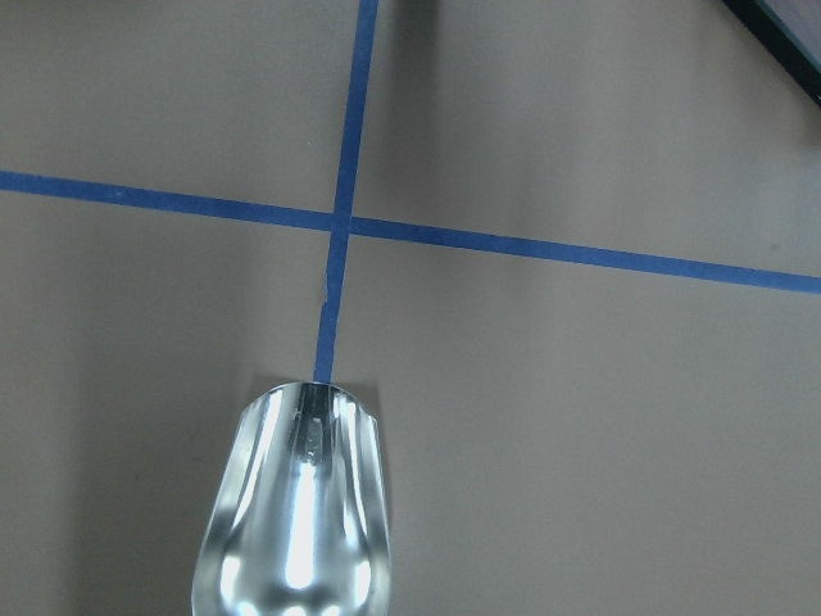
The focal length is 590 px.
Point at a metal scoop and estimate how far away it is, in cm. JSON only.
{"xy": [295, 544], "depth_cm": 30.5}
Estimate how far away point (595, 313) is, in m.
0.347
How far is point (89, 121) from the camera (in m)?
0.314
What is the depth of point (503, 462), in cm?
34.4
